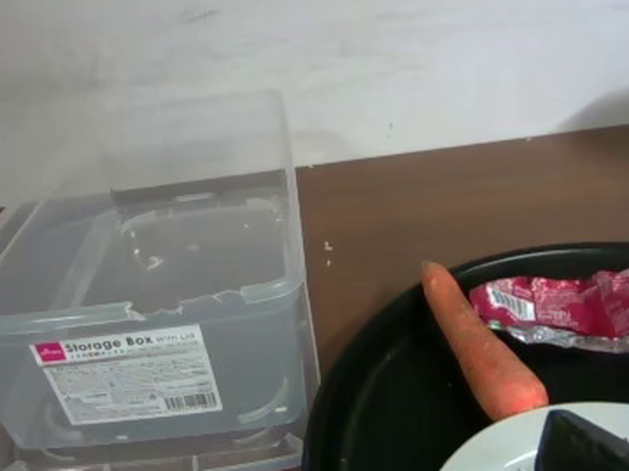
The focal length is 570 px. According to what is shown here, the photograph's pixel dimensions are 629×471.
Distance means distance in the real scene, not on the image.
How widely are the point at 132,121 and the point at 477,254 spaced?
0.373 metres

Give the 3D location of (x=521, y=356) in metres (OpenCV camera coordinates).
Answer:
(0.125, 0.074, 0.356)

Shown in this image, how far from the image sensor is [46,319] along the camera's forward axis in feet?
0.793

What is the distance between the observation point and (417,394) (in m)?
0.332

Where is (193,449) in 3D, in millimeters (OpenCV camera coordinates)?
(-66, 117, 304)

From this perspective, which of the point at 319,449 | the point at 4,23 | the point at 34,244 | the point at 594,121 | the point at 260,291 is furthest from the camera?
the point at 594,121

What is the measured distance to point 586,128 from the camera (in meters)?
0.650

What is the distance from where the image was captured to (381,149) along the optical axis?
0.638m

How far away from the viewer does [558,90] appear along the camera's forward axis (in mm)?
624

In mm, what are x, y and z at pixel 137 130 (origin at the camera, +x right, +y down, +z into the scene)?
(-191, -113, 598)

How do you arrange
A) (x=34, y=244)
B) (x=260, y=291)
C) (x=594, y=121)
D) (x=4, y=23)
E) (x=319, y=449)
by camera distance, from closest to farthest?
(x=260, y=291)
(x=319, y=449)
(x=34, y=244)
(x=4, y=23)
(x=594, y=121)

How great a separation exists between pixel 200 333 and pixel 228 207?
0.308m

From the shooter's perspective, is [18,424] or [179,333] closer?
[179,333]

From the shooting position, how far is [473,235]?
19.01 inches

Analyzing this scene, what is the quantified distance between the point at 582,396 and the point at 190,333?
8.75 inches

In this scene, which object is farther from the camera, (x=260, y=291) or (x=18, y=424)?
(x=18, y=424)

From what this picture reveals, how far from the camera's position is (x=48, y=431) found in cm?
29.4

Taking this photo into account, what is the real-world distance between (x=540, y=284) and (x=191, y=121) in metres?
0.384

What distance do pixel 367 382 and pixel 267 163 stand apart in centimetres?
35.0

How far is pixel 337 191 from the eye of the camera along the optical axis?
0.577 metres

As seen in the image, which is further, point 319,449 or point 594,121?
point 594,121

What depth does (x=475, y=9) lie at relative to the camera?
57.4 centimetres

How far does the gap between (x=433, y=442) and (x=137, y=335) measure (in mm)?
164
